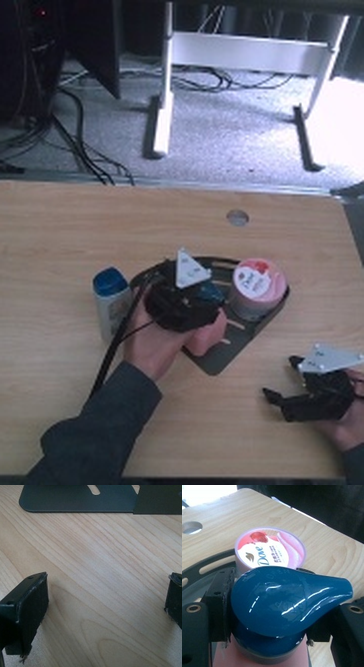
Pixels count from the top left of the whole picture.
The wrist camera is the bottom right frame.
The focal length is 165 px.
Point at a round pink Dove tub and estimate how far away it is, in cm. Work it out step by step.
Pixel: (270, 551)
Endpoints: (235, 553), (302, 544)
Apparent size = sqrt((302 - 235)^2 + (553 - 544)^2) = 68 px
Real size ≈ 9.3 cm
Depth = focal length * real size / apparent size = 165 * 9.3 / 68 = 22.6 cm
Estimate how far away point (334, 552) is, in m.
0.335
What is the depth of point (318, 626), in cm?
8.2
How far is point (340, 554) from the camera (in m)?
0.332
